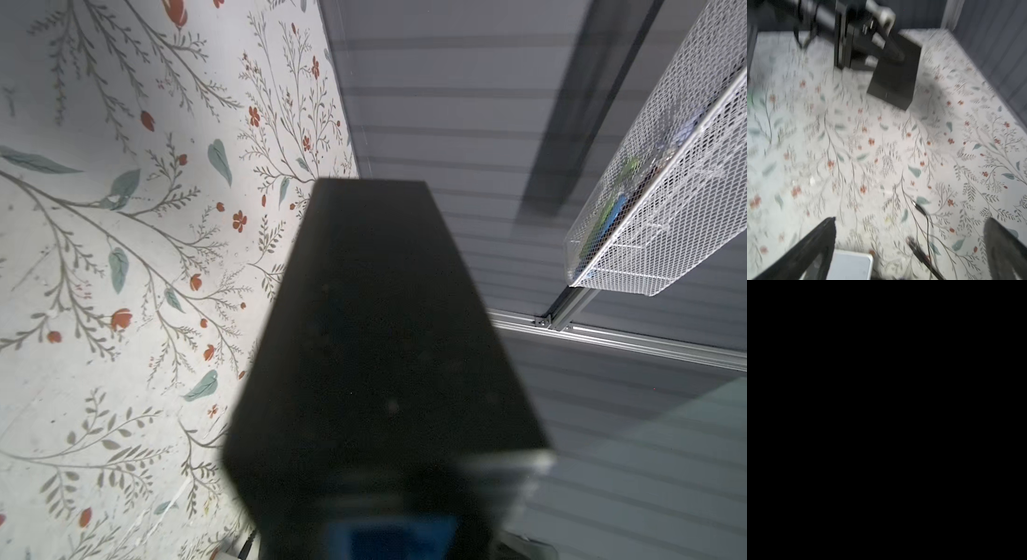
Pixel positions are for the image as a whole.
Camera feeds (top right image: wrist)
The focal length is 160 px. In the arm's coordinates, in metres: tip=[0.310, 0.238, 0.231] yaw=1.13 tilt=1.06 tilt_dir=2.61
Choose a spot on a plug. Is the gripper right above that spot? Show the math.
Plug: at (916, 205)
Where the gripper would land: (890, 240)
Offset right in the picture ≈ 0.049 m
Offset up in the picture ≈ 0.055 m
Picture right, in the arm's axes = (cos(yaw), sin(yaw)) = (cos(1.13), sin(1.13)) = (0.427, 0.904)
Picture up, in the arm's axes = (-sin(yaw), cos(yaw)) = (-0.904, 0.427)
Move = offset right * picture right + offset up * picture up = 0.049 * (0.427, 0.904) + 0.055 * (-0.904, 0.427) = (-0.029, 0.068) m
Target = tip + move = (0.310, 0.238) + (-0.029, 0.068) = (0.281, 0.306) m
Length of the move = sqrt((-0.029)^2 + 0.068^2) = 0.074 m
Lined up (within 0.02 m)? 0.074 >= 0.02, so no
